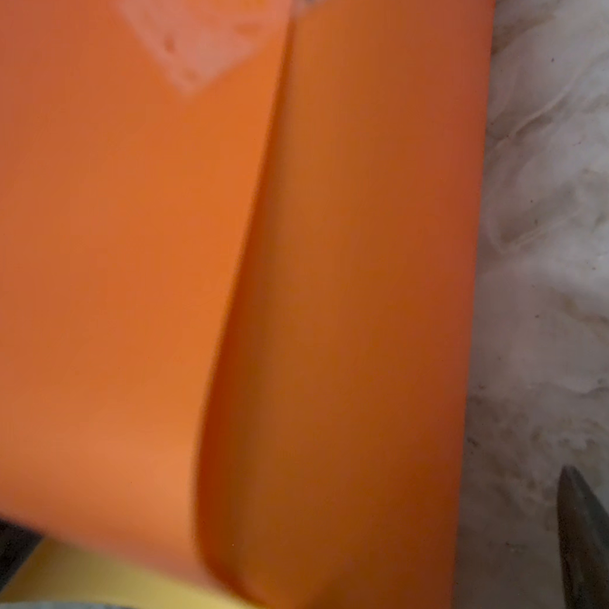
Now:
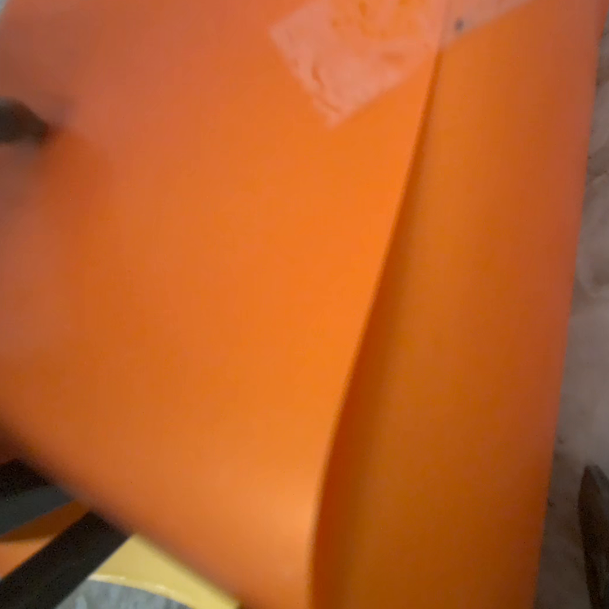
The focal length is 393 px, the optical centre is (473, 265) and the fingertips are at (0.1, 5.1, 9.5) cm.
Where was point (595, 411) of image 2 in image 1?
[509, 356]
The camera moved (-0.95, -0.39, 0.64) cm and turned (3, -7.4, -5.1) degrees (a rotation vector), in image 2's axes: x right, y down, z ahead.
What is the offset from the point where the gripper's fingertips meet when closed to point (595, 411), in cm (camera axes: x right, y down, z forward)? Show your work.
In image 1: (509, 356)
Lens distortion: small
Without the rotation = (509, 356) rotated by (-3, 7.4, 5.1) degrees = (552, 385)
Parallax in x = 552 - 595 = -43 px
Pixels from centre = 552 - 473 = 79 px
Depth = (focal length × move right - pixels from centre × move ahead) / parallax = (393 × (-0.95) - 79 × 0.64) / (-43) = (-373.35 - 50.56) / (-43) = -423.91 / (-43) = 9.9 cm
Right of the camera ≈ 3.1 cm
Down from the camera ≈ 3.4 cm
From the fingertips = (right, down, depth) - fingertips = (3.1, 3.4, 9.9) - (0.1, 5.1, 9.5) = (3.0, -1.7, 0.4) cm
Between the fingers? maybe
